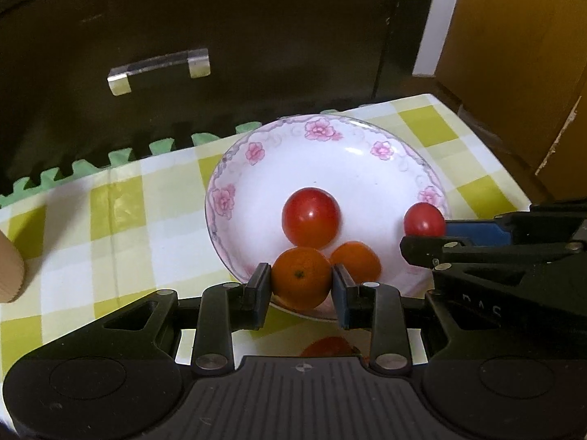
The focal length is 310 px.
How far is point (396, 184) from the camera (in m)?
0.26
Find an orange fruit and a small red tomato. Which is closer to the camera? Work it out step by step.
Orange fruit: pixel (300, 278), depth ≈ 14.1 cm
Small red tomato: pixel (312, 213), depth ≈ 19.9 cm
Compare the depths: 14.1 < 19.9
Answer: orange fruit
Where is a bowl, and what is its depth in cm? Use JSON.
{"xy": [375, 176], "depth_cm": 26.7}
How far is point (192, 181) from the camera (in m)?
0.26
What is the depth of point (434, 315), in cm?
8.2
